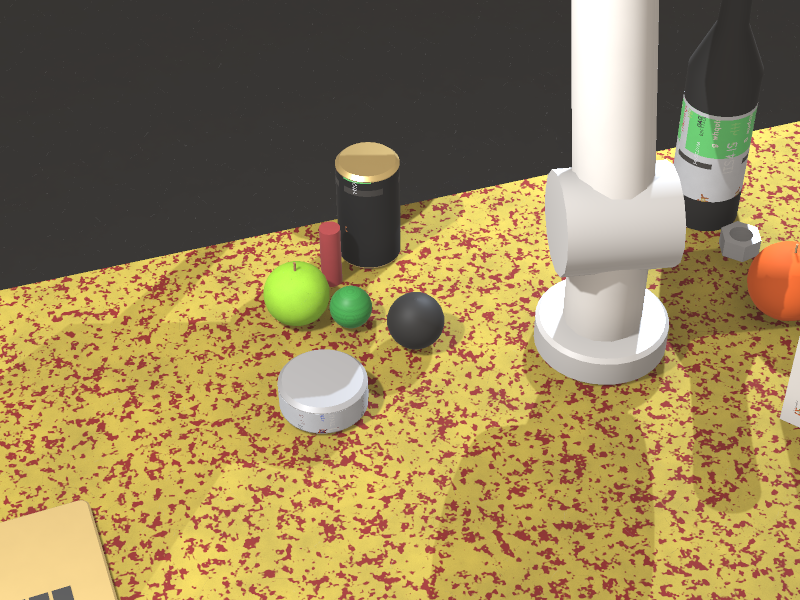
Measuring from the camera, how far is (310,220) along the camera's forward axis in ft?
10.11

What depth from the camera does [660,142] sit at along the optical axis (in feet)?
10.75

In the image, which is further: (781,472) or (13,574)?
(781,472)

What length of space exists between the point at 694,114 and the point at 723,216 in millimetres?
134

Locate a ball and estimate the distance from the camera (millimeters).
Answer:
(350,307), 1445 millimeters

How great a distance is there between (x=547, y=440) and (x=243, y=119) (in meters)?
2.13

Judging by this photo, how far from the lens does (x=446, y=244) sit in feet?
5.15

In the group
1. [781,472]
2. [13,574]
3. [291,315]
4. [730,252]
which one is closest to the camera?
[13,574]

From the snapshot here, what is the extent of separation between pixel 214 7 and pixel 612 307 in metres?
2.56

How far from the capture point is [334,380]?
1370 millimetres

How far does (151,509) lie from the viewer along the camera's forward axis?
1.30m

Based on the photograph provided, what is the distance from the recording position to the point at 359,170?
146.8cm

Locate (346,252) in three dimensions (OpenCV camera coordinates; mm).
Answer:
(-56, -50, 1535)

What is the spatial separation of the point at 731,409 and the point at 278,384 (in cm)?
43.0

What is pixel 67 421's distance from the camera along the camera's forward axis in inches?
54.40

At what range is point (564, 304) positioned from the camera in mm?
1425

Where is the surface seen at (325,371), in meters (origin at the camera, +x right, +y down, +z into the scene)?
(-0.070, 0.068, 1.379)

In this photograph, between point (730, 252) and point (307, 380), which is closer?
point (307, 380)
